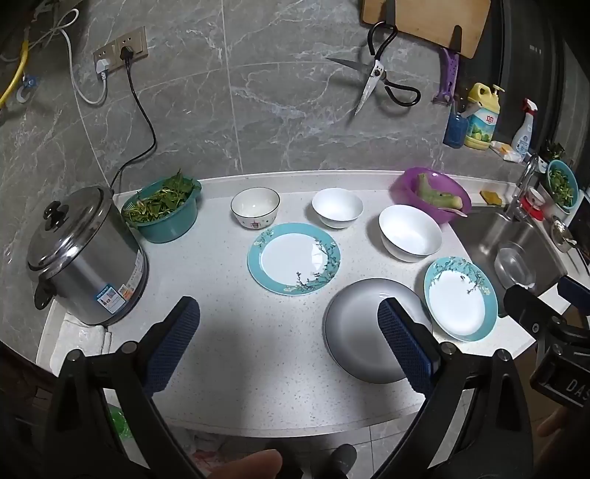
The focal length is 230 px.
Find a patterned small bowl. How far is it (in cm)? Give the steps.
Pixel: (255, 207)
Edge pixels: (232, 213), (279, 203)
Size in pixels = √((279 − 232)² + (213 − 203)²) = 48 px
Actual size ≈ 14.7 cm
Distance from the camera = focal length × actual size ÷ size in pixels = 230 × 14.7 ÷ 48 = 70.4 cm
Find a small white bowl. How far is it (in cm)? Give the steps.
Pixel: (336, 207)
Edge pixels: (322, 189), (351, 221)
Size in pixels = √((351 − 322)² + (221 − 189)²) = 43 px
Actual size ≈ 13.5 cm
Distance from the camera = focal length × actual size ÷ size in pixels = 230 × 13.5 ÷ 43 = 72.2 cm
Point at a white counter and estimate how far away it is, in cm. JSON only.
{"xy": [236, 350], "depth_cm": 40.6}
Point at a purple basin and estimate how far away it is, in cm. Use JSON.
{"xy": [431, 193], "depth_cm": 62.3}
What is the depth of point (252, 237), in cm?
62.9
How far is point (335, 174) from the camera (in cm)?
65.8
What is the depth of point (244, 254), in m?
0.585
